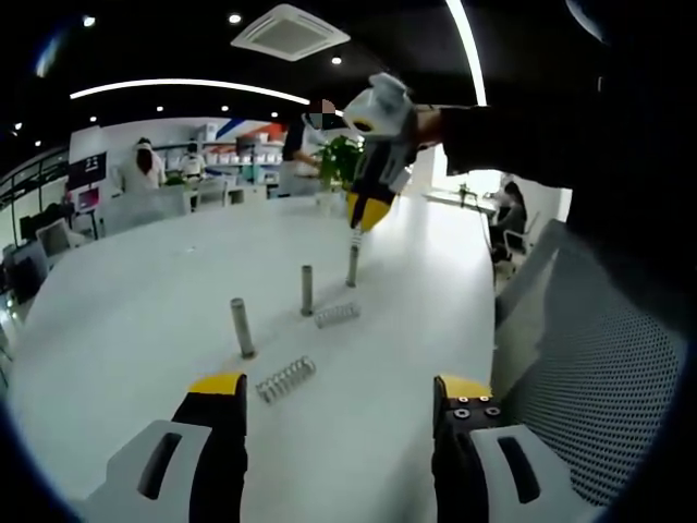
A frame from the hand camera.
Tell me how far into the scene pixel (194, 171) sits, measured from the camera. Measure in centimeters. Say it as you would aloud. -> Two hundred ninety-nine centimetres
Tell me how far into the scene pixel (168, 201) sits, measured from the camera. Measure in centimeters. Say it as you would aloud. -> Eighty-seven centimetres
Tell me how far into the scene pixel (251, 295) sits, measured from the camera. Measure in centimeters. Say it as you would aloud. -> Twenty-nine centimetres
